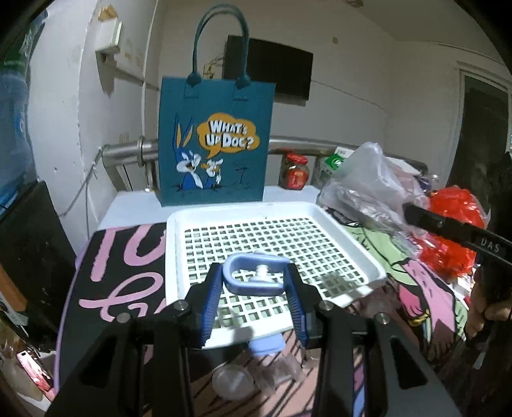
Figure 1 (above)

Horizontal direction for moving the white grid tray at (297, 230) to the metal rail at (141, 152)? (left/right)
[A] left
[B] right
[A]
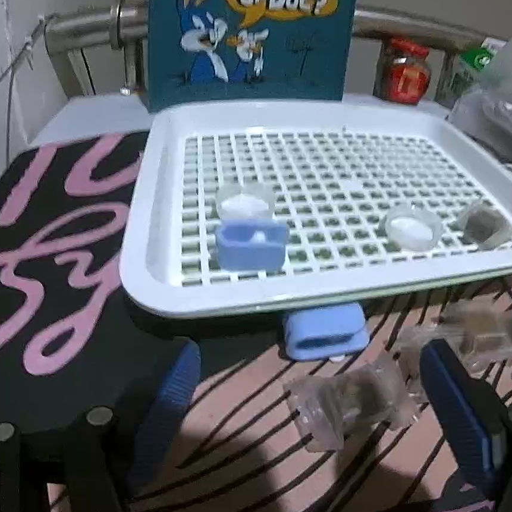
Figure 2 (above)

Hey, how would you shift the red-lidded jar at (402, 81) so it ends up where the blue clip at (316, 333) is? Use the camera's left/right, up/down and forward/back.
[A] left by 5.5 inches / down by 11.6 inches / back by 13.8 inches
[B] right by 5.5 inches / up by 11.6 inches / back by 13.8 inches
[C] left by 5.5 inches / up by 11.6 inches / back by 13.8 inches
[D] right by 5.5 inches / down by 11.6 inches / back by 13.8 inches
[A]
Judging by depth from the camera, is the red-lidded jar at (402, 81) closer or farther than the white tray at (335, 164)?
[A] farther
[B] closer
[A]
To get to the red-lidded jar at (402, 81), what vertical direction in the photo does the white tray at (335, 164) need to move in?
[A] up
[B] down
[A]
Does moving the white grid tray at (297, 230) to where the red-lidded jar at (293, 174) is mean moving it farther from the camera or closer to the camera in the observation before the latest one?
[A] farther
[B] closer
[A]
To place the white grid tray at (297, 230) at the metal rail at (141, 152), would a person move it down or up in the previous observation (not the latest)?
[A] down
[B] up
[B]
